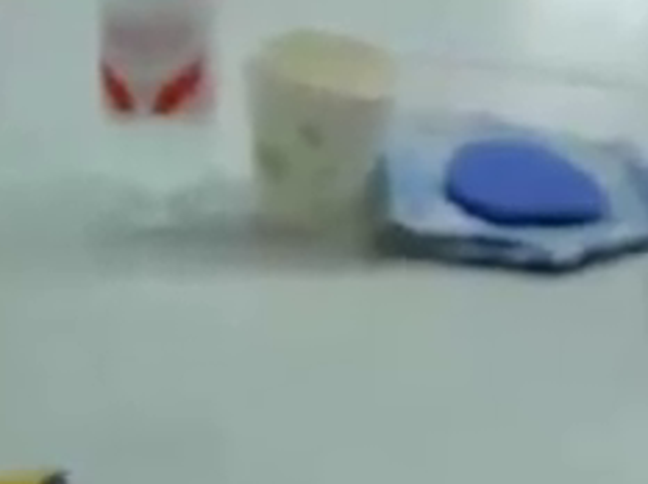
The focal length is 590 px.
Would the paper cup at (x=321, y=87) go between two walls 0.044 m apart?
No.
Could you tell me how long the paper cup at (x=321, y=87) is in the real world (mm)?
Approximately 95 mm.
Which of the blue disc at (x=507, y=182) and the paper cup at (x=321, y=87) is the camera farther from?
It's the blue disc.
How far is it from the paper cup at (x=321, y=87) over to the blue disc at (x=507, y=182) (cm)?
Around 14.4 cm.
